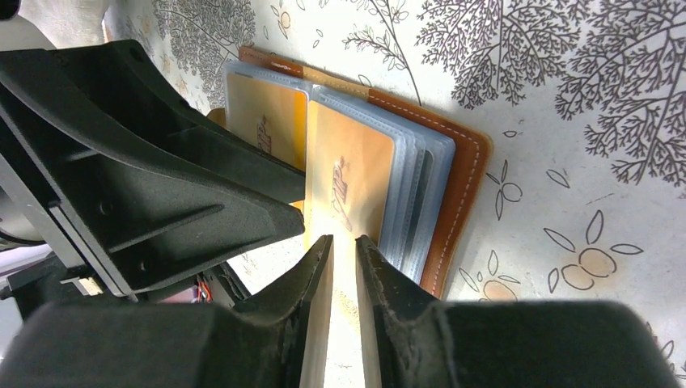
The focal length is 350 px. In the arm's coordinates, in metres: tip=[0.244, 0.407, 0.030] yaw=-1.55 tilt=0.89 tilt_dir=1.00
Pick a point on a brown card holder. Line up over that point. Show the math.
Brown card holder: at (472, 141)
Going straight down, the gripper lands at: (382, 221)
Offset right in the image ≈ 0.040 m
Offset up in the image ≈ 0.047 m
Image right, in the arm's axes = (cos(yaw), sin(yaw)) = (cos(-1.55), sin(-1.55)) = (0.021, -1.000)
Image up, in the arm's axes = (-sin(yaw), cos(yaw)) = (1.000, 0.021)
Move = offset right × image right + offset up × image up = 0.040 × (0.021, -1.000) + 0.047 × (1.000, 0.021) = (0.048, -0.039) m
Target = tip + move = (0.244, 0.407) + (0.048, -0.039) = (0.292, 0.368) m
Length of the move = √(0.048² + (-0.039)²) = 0.062 m
Already lined up (within 0.02 m)? 0.062 ≥ 0.02, so no
